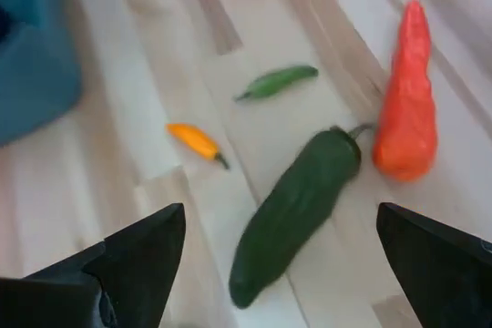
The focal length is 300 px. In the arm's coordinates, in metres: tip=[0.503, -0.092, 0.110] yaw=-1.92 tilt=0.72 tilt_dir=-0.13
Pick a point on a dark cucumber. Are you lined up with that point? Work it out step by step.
Dark cucumber: at (292, 214)
Going straight down, the gripper lands at: (296, 240)
Gap right in the image ≈ 0.000 m
Gap up in the image ≈ 0.015 m
Image right, in the arm's axes = (cos(yaw), sin(yaw)) = (cos(-1.92), sin(-1.92)) = (-0.342, -0.940)
Image up, in the arm's axes = (-sin(yaw), cos(yaw)) = (0.940, -0.342)
Move = gap right × image right + gap up × image up = 0.000 × (-0.342, -0.940) + 0.015 × (0.940, -0.342) = (0.014, -0.005) m
Target = tip + move = (0.503, -0.092) + (0.014, -0.005) = (0.517, -0.097) m
Length of the move = √(0.014² + (-0.005)²) = 0.015 m
Lined up (within 0.02 m)? 0.015 < 0.02, so yes
